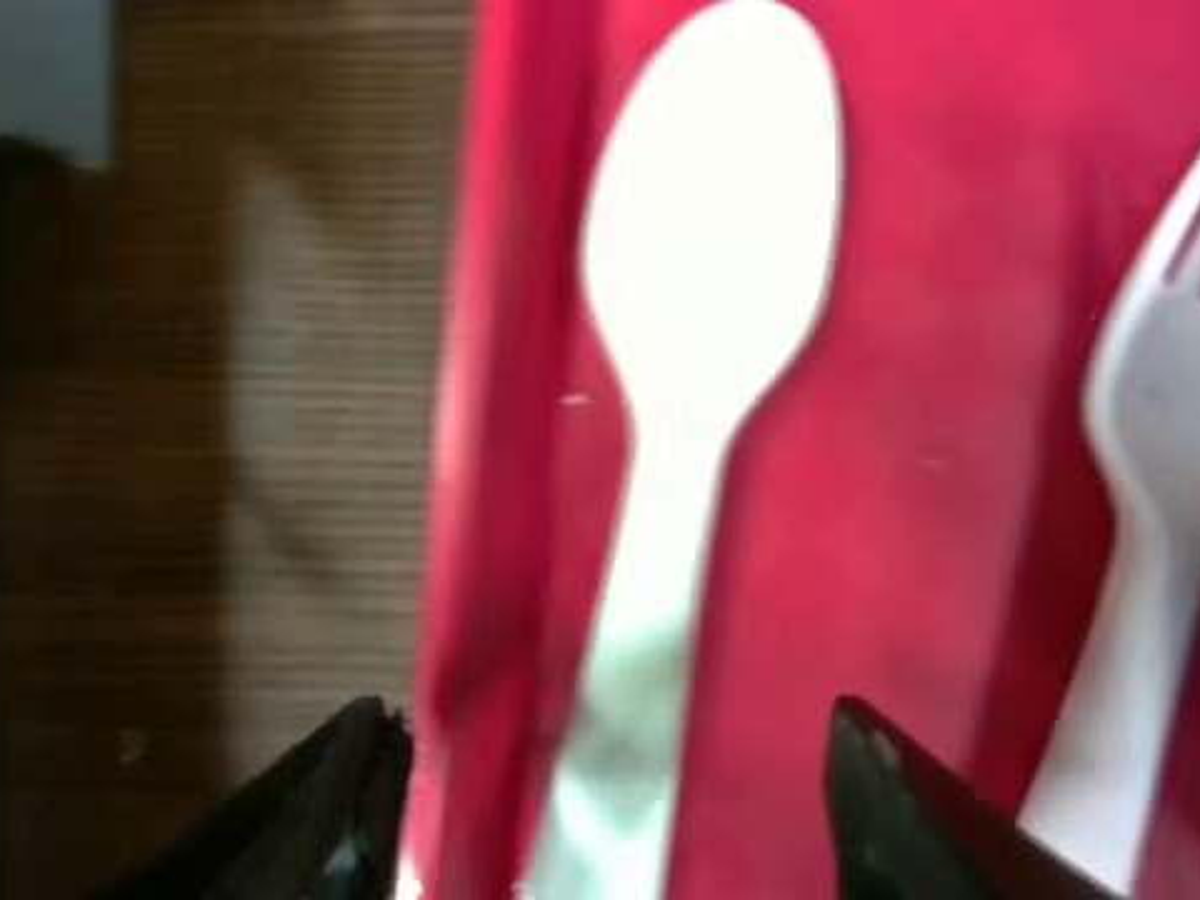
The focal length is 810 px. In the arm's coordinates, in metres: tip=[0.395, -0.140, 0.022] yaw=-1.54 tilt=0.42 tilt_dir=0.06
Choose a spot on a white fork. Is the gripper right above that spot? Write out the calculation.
White fork: pixel (1191, 361)
Spot straight below the gripper: (611, 674)
Gap right in the image ≈ 0.083 m
Gap up in the image ≈ 0.046 m
Image right, in the arm's axes = (cos(yaw), sin(yaw)) = (cos(-1.54), sin(-1.54)) = (0.031, -1.000)
Image up, in the arm's axes = (-sin(yaw), cos(yaw)) = (1.000, 0.031)
Move = gap right · image right + gap up · image up = 0.083 · (0.031, -1.000) + 0.046 · (1.000, 0.031) = (0.049, -0.082) m
Target = tip + move = (0.395, -0.140) + (0.049, -0.082) = (0.444, -0.222) m
Distance to move = √(0.049² + (-0.082)²) = 0.096 m
Lined up (within 0.02 m)? 0.096 ≥ 0.02, so no
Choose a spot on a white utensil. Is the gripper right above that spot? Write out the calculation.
White utensil: pixel (711, 208)
Spot straight below the gripper: (611, 674)
Gap right in the image ≈ 0.014 m
Gap up in the image ≈ 0.068 m
Image right, in the arm's axes = (cos(yaw), sin(yaw)) = (cos(-1.54), sin(-1.54)) = (0.031, -1.000)
Image up, in the arm's axes = (-sin(yaw), cos(yaw)) = (1.000, 0.031)
Move = gap right · image right + gap up · image up = 0.014 · (0.031, -1.000) + 0.068 · (1.000, 0.031) = (0.068, -0.012) m
Target = tip + move = (0.395, -0.140) + (0.068, -0.012) = (0.463, -0.152) m
Distance to move = √(0.068² + (-0.012)²) = 0.069 m
Lined up (within 0.02 m)? 0.069 ≥ 0.02, so no
